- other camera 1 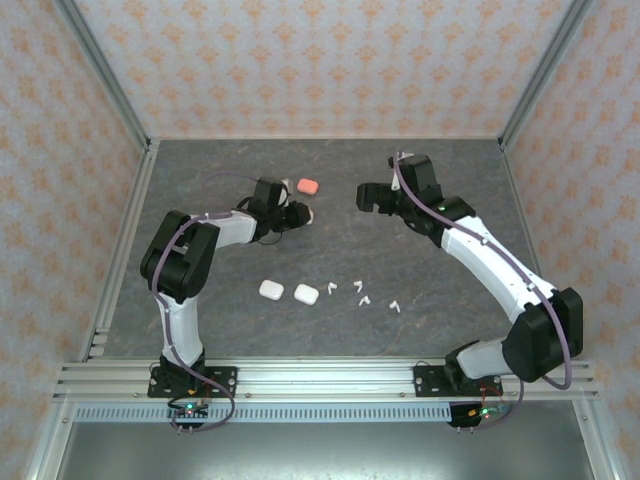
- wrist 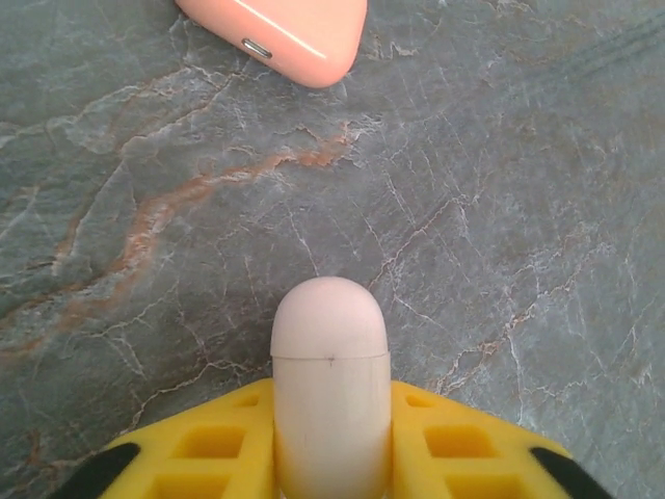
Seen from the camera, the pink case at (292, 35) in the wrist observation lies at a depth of one hundred thirteen millimetres.
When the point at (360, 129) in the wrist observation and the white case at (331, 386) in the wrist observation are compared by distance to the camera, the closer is the white case at (331, 386) in the wrist observation.
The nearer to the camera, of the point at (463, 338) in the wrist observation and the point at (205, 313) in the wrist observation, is the point at (205, 313) in the wrist observation.
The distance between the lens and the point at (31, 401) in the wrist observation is eighty-five millimetres.
